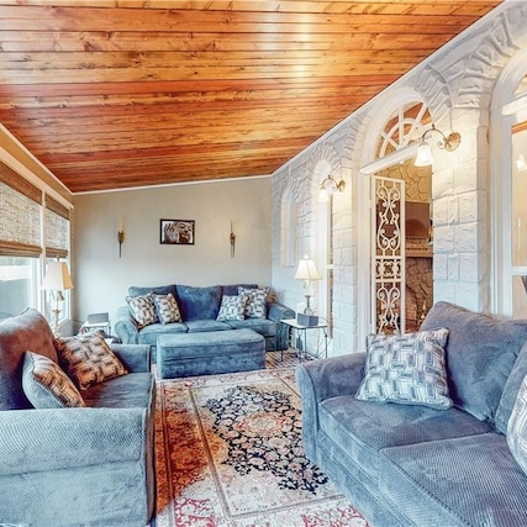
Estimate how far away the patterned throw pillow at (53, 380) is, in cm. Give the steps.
Edges: (23, 392), (80, 392)
Physical size: about 27.3 cm
Size in the image = 80 - 23 = 57 px
Focal length: about 350 px
Depth = focal length * physical size / size in the image = 350 * 27.3 / 57 = 167.6 cm
